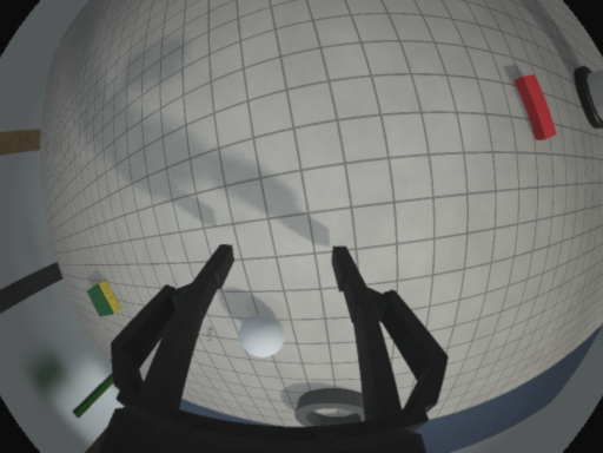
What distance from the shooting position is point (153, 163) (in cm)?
18.4

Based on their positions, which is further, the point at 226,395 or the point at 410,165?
the point at 226,395

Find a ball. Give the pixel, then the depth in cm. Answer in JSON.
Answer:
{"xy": [262, 335], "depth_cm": 16.3}

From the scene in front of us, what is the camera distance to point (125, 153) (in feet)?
0.621

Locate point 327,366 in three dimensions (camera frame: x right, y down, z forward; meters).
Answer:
(0.030, 0.157, 0.205)

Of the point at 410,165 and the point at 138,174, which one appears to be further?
the point at 138,174

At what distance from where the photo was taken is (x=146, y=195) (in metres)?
0.195

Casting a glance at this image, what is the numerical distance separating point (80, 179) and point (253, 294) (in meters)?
0.367

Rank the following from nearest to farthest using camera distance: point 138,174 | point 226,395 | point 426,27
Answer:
1. point 426,27
2. point 138,174
3. point 226,395

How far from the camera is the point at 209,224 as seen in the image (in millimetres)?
187

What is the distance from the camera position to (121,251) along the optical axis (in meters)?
0.229

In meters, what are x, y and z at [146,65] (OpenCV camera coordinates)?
(-0.185, -0.192, 0.157)

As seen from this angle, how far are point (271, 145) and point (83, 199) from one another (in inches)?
14.27

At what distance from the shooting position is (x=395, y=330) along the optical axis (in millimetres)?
88

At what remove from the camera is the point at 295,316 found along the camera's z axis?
0.637 ft

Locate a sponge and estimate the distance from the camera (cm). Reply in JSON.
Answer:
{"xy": [104, 299], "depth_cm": 24.1}

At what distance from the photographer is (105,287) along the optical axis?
9.92 inches

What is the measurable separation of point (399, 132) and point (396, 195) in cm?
4.8

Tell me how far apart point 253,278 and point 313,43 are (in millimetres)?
214
